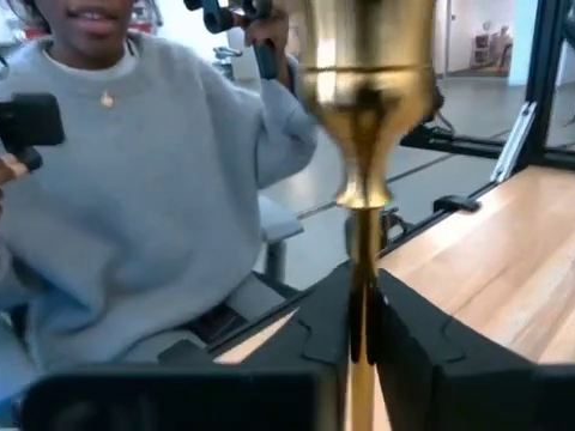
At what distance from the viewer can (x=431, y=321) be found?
0.230ft

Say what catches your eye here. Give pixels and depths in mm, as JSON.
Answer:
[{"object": "grey sweatshirt", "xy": [139, 180], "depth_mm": 505}, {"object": "cup", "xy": [367, 72], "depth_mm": 74}]

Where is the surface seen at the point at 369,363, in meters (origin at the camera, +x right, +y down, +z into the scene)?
(0.020, 0.036, 0.092)

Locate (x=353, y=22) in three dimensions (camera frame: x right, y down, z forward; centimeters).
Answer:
(1.3, -3.7, 7.3)

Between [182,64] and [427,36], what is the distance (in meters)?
0.52

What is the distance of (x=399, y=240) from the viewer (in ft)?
1.52

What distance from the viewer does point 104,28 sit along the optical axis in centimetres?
45.0

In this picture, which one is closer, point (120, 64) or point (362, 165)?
point (362, 165)

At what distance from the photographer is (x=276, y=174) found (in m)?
0.61

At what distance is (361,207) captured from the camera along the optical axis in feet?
0.28

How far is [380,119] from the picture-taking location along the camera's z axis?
77 mm

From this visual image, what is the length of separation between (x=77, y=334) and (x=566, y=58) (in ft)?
2.69

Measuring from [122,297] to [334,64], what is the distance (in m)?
0.54

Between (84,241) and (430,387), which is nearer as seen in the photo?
(430,387)

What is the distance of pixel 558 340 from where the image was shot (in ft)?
0.93

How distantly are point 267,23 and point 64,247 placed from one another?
0.36 m

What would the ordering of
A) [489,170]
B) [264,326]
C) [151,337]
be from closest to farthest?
[264,326]
[151,337]
[489,170]

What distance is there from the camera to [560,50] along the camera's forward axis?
0.56m
